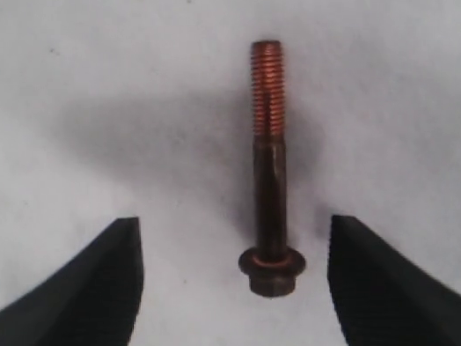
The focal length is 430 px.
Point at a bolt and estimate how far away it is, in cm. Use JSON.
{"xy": [269, 169], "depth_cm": 12.9}
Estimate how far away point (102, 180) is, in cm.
16.0
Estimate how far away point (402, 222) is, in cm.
13.4
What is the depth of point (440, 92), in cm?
12.2
